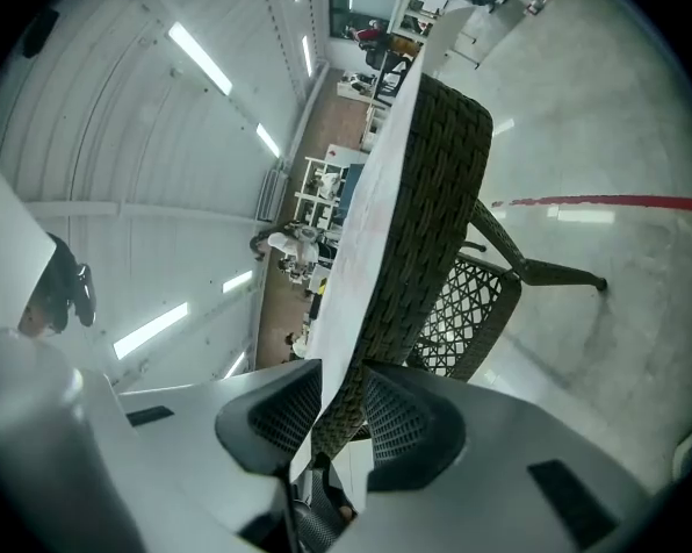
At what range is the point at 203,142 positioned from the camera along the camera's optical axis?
1.690m

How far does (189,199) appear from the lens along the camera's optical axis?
74.92 inches

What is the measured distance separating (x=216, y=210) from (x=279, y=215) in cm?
189.1

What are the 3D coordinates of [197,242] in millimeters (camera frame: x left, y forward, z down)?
(2469, 2359, -574)

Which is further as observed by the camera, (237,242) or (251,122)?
(237,242)

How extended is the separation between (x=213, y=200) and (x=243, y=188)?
36.10 inches

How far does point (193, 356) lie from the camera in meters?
2.658

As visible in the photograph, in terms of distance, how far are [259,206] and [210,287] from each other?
227.9 centimetres

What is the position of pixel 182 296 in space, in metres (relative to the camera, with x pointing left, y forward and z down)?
(2.722, 2.262, 0.346)

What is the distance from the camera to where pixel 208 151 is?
186.0 centimetres

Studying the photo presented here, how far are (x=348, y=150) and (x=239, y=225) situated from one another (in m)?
3.193

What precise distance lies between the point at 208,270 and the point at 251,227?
1.562 m

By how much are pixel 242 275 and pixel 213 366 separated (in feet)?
8.015

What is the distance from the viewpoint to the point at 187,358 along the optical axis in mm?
2491

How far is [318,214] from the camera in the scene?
4.269 meters

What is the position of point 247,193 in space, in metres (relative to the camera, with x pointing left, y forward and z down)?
(2.162, 3.340, -1.845)

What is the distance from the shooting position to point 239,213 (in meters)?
3.303

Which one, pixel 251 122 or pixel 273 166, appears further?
pixel 273 166

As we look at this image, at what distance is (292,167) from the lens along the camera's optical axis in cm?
404.9

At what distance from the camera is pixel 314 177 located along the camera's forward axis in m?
4.064
